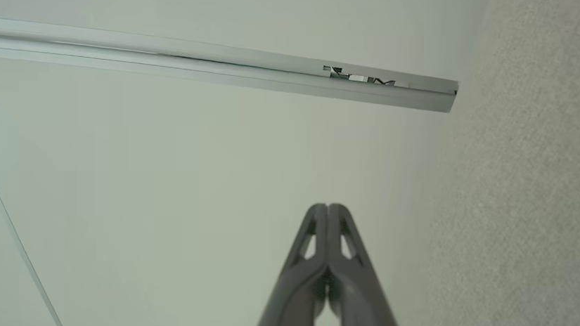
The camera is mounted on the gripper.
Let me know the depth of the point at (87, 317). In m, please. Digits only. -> 1.146
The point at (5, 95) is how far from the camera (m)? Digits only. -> 0.784
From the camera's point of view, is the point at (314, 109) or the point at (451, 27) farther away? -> point at (314, 109)
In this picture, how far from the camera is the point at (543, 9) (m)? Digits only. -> 0.220
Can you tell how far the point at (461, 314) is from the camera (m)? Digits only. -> 0.262
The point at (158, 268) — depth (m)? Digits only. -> 0.995
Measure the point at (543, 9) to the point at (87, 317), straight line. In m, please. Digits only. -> 1.384
